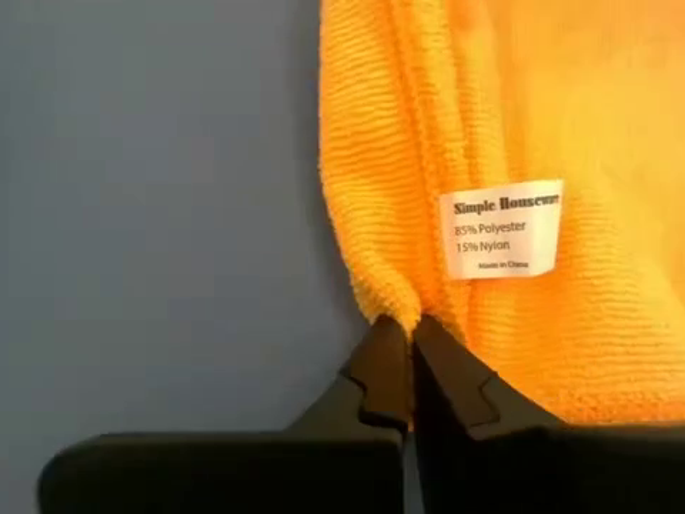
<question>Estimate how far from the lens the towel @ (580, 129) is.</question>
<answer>approximately 11.7 centimeters</answer>
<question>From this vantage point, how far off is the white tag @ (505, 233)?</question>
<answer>approximately 10.4 centimeters</answer>
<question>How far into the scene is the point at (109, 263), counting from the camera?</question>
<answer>approximately 10.0 centimeters</answer>
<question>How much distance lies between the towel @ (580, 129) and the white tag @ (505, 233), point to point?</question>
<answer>approximately 3.8 centimeters</answer>
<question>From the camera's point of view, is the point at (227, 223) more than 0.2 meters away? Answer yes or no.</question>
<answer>no</answer>
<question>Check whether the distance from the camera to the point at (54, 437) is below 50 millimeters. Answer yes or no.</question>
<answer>no</answer>
